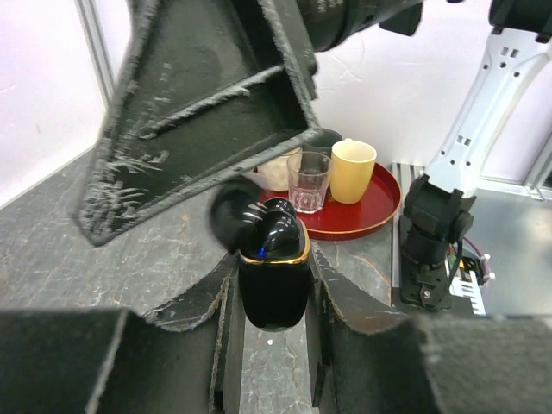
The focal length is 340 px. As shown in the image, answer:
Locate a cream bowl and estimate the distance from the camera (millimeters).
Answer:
(278, 172), 646 millimeters

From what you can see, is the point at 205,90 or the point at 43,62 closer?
the point at 205,90

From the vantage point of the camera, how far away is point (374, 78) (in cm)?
69.6

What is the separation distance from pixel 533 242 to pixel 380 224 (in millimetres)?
278

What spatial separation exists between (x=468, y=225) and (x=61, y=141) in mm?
834

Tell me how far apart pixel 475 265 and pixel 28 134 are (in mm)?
874

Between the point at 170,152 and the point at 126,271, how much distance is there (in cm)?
46.9

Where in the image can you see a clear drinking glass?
(308,181)

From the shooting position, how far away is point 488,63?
38.3 centimetres

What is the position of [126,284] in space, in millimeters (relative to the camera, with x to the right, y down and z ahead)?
(-227, 111, 492)

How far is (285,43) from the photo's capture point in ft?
0.32

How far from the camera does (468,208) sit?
17.91 inches

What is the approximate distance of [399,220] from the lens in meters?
0.62

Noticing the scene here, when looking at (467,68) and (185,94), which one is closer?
(185,94)

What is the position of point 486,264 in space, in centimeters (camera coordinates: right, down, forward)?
(32.9, 9.0, 53.8)

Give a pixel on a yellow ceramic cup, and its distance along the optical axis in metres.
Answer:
(354, 170), 0.599 metres

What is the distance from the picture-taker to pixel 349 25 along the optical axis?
15.3 centimetres

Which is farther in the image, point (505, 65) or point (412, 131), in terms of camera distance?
point (412, 131)

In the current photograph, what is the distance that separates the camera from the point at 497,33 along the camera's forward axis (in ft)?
1.22

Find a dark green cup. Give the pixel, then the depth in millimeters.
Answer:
[326,138], 698 millimeters

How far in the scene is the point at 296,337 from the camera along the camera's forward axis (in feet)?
1.43
